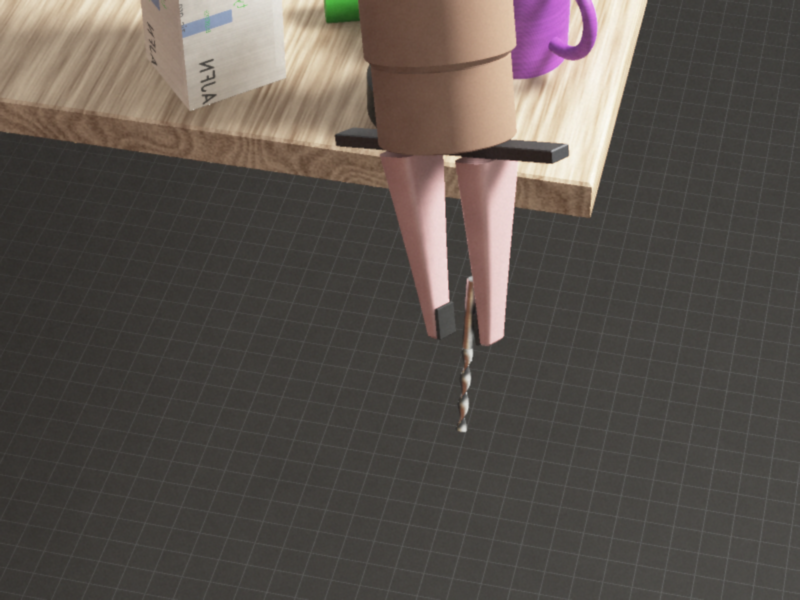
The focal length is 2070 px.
1. Determine the distance from the point at (415, 30) to the point at (513, 68). Report lengths in m.
Approximately 0.5 m.
2. Does the camera see the point at (637, 72) from a shorter distance than the point at (415, 30)? (yes/no)
No.
3. What distance separates the point at (513, 68) from the camera (m)?
Approximately 1.4 m.
4. Along the viewing direction, how far away is the point at (101, 533) (m)?
Approximately 2.1 m.
5. Depth estimate for the point at (205, 166), please. Report lengths in m.
Approximately 2.6 m.
6. Depth to the point at (154, 5), please. Report lengths in m.
Approximately 1.4 m.
